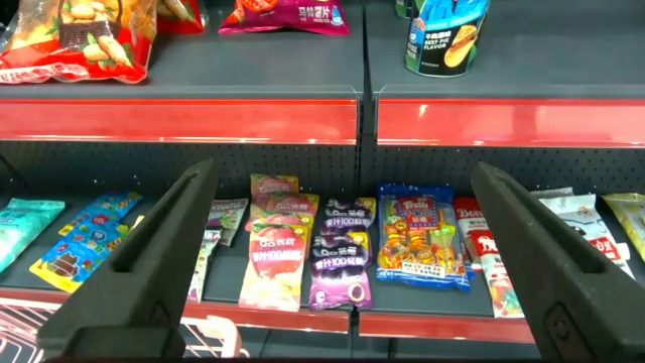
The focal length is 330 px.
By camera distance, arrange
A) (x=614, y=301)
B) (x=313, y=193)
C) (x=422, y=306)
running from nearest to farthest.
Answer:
(x=614, y=301) < (x=422, y=306) < (x=313, y=193)

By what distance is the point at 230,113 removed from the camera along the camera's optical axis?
0.30 meters

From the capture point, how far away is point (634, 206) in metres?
0.69

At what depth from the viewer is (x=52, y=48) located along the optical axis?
33.2 centimetres

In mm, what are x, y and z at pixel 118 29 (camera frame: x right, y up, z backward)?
(-209, 162, -332)

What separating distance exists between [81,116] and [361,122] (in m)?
0.27

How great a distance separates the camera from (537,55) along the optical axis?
0.32 m

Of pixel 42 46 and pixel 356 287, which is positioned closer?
pixel 42 46

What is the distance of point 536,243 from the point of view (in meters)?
0.09

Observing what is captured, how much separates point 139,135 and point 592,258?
347 mm

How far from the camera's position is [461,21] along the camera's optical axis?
27.2 centimetres

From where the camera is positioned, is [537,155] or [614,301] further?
[537,155]

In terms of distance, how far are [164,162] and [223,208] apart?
0.558ft

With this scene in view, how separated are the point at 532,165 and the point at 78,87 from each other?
2.563 feet

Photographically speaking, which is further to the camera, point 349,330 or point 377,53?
point 349,330

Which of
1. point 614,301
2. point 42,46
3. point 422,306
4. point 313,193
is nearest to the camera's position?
point 614,301

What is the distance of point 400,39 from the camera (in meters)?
0.38

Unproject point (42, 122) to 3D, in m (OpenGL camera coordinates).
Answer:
(-0.281, 0.065, -0.325)

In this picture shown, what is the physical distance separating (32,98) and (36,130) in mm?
32

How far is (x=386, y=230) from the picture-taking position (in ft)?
2.11

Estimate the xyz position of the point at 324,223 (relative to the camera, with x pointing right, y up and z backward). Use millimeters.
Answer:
(3, -76, -691)

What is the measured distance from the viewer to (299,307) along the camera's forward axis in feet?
1.90

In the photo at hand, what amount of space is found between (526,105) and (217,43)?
0.35 m
